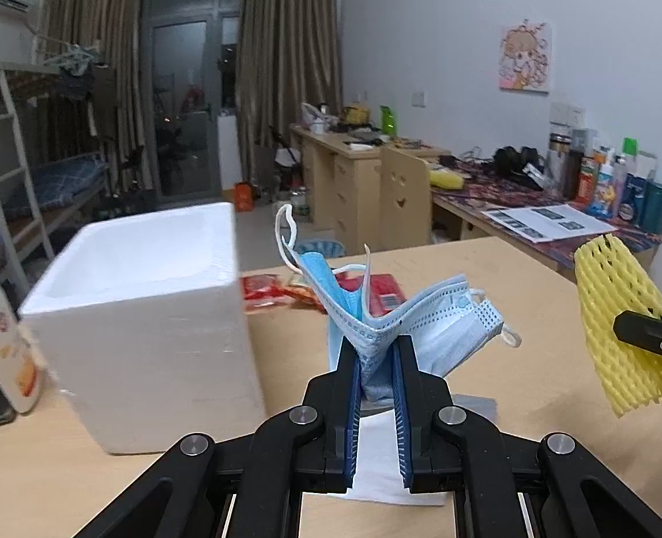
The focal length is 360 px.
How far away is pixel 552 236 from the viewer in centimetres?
67.9

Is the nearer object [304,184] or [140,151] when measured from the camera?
[140,151]

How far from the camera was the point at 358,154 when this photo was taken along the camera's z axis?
1.65 metres

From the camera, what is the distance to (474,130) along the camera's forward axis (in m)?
1.55

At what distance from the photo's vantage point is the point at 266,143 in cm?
327.1

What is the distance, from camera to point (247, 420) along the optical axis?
272 mm

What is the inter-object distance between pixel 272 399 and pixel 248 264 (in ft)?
6.50

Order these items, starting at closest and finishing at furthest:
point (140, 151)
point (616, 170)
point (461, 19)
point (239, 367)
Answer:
point (239, 367) → point (616, 170) → point (461, 19) → point (140, 151)

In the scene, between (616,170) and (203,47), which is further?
(203,47)

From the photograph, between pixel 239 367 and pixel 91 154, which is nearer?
pixel 239 367

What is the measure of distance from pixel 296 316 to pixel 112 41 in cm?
372.5

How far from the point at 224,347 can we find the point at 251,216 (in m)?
2.97

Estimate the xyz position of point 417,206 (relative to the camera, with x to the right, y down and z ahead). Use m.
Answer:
(0.255, -0.184, 1.015)

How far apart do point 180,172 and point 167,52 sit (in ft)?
4.30

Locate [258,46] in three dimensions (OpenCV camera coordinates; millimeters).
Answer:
(-788, -2190, 2991)

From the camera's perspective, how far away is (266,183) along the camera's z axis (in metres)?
3.16

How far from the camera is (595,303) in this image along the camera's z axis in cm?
16.9

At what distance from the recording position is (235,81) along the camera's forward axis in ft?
10.32

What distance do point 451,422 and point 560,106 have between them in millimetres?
1395

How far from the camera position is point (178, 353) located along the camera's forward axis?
0.739 feet

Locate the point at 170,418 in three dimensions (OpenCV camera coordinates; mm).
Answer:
(-133, 120, 249)

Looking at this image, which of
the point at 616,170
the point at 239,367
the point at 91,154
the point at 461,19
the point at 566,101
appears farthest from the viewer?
the point at 91,154

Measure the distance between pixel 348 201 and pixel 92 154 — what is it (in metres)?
2.79
